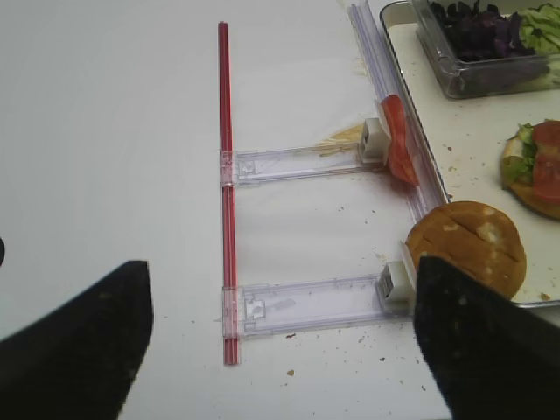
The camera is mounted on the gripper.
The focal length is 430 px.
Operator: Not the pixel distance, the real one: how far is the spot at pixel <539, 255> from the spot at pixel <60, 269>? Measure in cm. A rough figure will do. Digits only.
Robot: 39
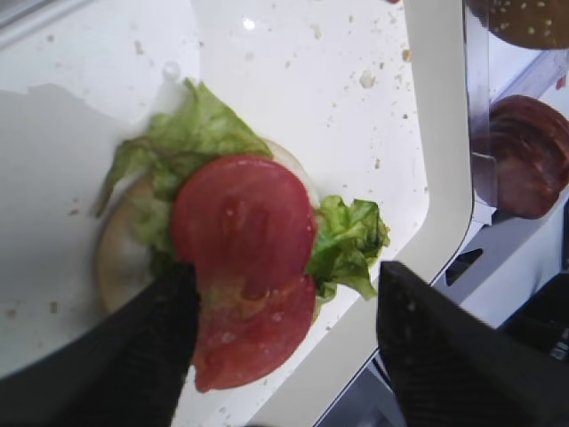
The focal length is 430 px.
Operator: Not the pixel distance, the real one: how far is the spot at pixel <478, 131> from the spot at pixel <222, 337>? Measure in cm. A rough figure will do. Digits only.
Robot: 17
